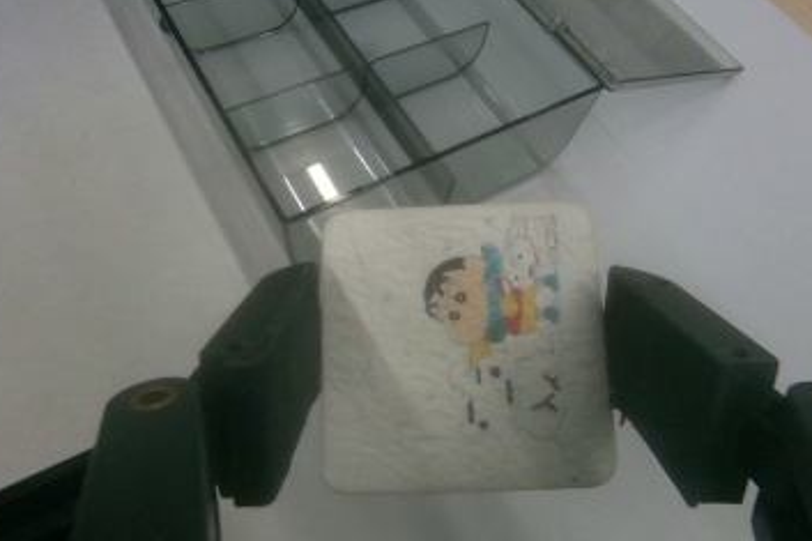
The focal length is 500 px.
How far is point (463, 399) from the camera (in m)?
0.087
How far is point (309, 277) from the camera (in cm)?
8.8
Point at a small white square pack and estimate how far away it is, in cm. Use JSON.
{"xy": [465, 390], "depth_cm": 8.7}
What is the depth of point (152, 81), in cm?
21.0
